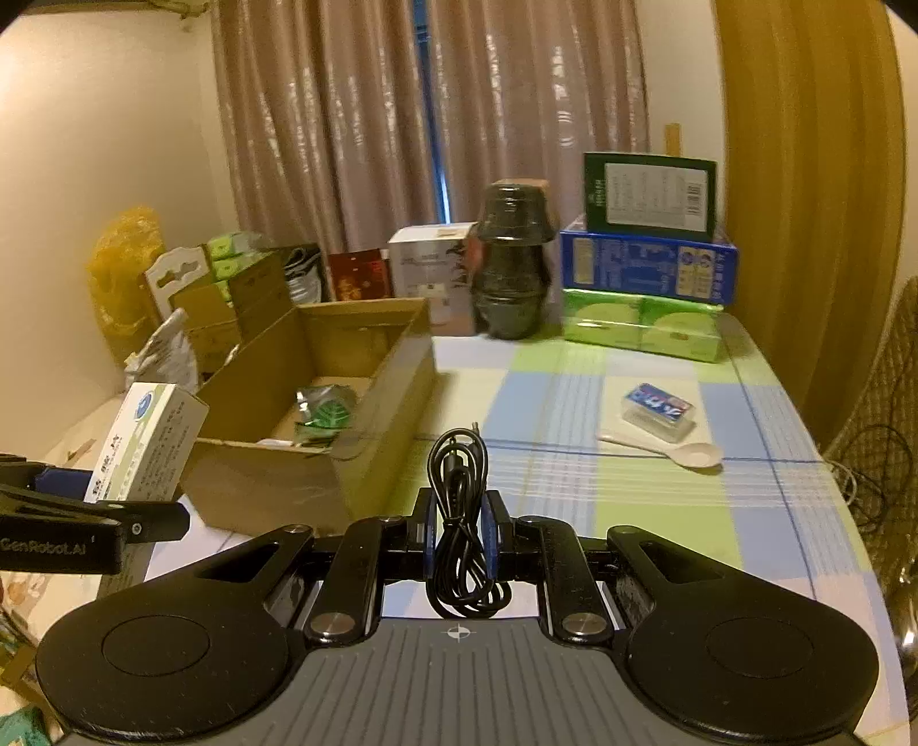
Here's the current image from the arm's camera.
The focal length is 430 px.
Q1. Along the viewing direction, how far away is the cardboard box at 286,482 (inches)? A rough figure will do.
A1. 13in.

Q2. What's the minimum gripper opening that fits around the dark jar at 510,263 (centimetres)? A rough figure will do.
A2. 14cm.

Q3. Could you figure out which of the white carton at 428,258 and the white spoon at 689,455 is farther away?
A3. The white carton.

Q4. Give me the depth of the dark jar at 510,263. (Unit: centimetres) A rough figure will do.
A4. 66cm.

